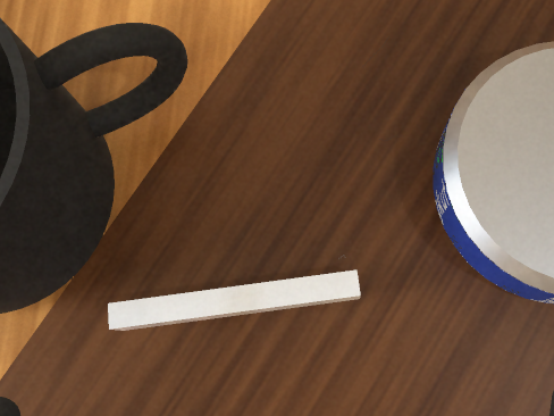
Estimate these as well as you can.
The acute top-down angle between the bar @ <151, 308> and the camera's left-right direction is 7°.
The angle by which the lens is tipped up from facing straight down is 12°.
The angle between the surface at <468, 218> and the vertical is 45°.
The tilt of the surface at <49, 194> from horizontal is 88°.
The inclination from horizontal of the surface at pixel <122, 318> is 0°.
